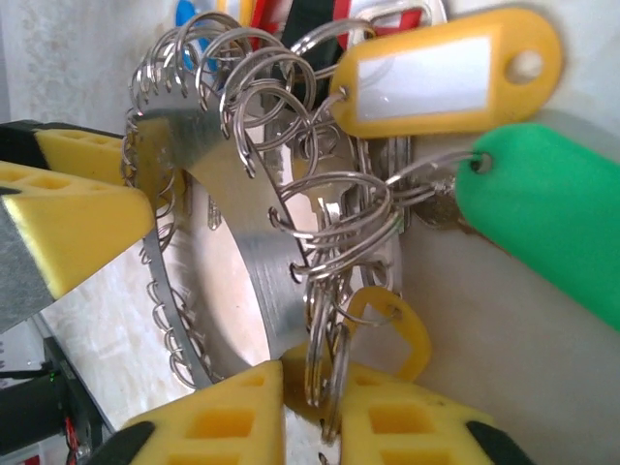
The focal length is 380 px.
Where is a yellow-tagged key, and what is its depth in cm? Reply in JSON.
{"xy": [444, 77], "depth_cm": 7.3}
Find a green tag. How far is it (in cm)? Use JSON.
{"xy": [545, 199], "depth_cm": 6.2}
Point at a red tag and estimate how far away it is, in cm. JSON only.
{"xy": [410, 19], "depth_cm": 8.5}
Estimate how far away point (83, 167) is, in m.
0.164
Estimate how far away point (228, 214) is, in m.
0.107
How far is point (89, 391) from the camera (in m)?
0.360
